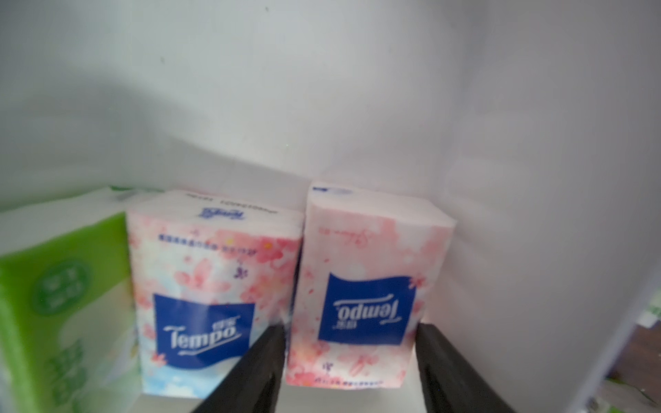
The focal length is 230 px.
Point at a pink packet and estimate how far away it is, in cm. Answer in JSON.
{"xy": [377, 237], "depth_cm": 7.6}
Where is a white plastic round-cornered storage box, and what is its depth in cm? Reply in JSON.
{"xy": [258, 124], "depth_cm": 9.3}
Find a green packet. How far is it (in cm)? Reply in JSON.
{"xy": [67, 311], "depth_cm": 5.9}
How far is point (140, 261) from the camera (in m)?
0.072
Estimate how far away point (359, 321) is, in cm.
8.4
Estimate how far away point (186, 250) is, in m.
0.071
